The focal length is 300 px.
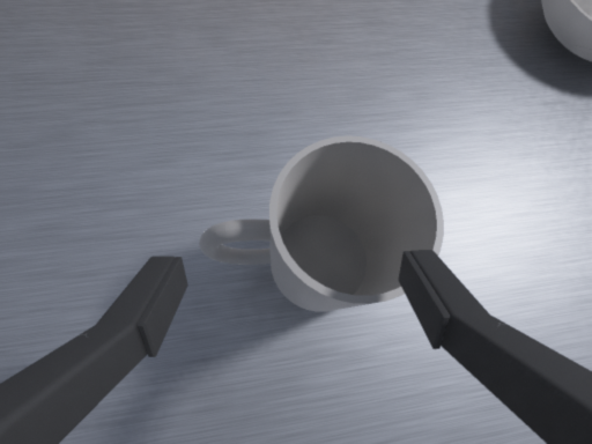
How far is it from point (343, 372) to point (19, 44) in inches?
14.76

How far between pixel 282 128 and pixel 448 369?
217mm

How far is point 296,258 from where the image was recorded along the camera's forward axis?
0.22m

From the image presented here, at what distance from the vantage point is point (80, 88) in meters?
0.25

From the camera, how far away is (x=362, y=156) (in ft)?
0.48

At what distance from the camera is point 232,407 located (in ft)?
0.62

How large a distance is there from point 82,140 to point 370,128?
233 millimetres

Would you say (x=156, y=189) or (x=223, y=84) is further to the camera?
(x=223, y=84)

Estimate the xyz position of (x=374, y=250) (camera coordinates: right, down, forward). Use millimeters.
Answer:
(53, 19, 205)

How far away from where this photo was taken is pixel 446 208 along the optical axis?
0.24m

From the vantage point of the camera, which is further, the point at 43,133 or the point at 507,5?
the point at 507,5

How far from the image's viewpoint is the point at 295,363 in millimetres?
201

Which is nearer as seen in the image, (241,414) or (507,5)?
(241,414)

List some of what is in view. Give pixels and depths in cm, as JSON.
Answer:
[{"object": "mug", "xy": [338, 224], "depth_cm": 22.9}]

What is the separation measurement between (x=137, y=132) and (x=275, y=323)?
18.5 cm

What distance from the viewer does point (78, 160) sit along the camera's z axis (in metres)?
0.23

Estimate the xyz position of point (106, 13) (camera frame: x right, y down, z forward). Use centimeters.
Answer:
(-17.4, -19.2, 28.0)

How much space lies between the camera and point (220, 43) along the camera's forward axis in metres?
0.28
